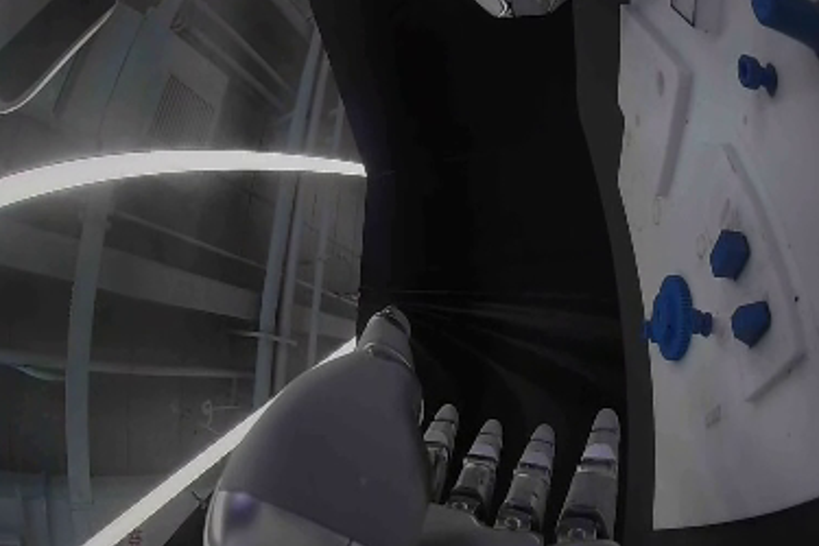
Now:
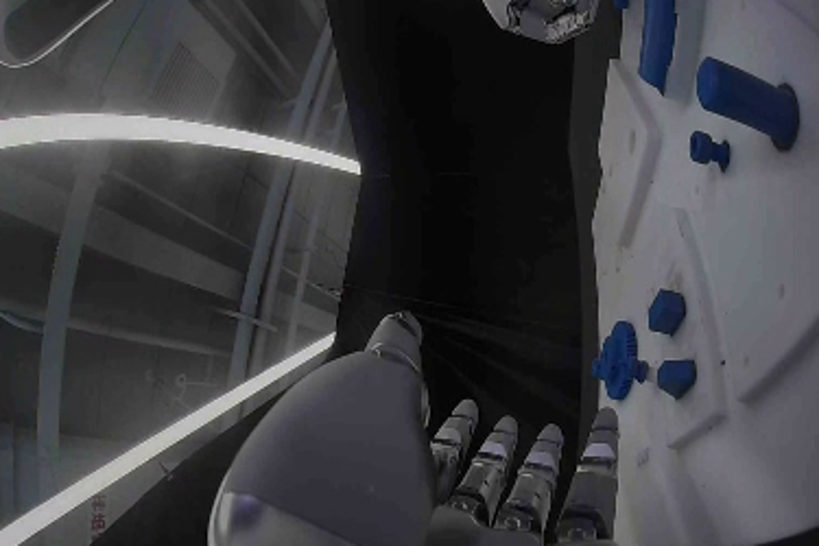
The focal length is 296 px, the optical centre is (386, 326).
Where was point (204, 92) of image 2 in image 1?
[200, 120]
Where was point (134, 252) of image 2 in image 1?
[148, 287]
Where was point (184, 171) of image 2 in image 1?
[189, 200]
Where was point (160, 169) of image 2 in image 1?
[165, 202]
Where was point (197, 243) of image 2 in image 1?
[210, 269]
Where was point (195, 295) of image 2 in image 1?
[213, 321]
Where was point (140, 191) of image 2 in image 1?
[148, 226]
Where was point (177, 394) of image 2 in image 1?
[204, 421]
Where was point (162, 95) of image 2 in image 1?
[159, 129]
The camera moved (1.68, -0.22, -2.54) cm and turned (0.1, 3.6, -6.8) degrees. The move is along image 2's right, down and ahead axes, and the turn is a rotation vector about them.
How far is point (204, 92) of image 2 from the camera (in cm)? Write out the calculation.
Match in image 1: (200, 120)
Lens distortion: too large to triangulate
Depth by eye ~ 198.9 cm
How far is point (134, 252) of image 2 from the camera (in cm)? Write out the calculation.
Match in image 1: (148, 287)
Lens distortion: too large to triangulate
Depth by eye ~ 158.6 cm
